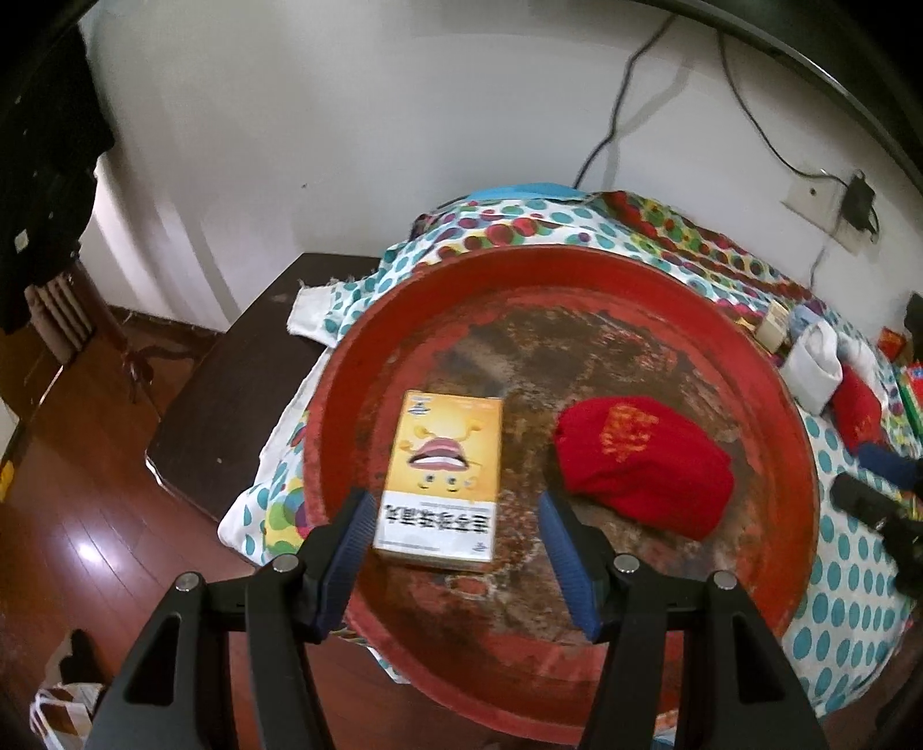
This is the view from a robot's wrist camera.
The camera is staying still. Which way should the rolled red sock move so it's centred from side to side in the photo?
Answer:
Left
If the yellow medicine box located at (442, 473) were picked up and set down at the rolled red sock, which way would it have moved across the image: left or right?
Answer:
Right
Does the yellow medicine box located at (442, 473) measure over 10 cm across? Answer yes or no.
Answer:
No
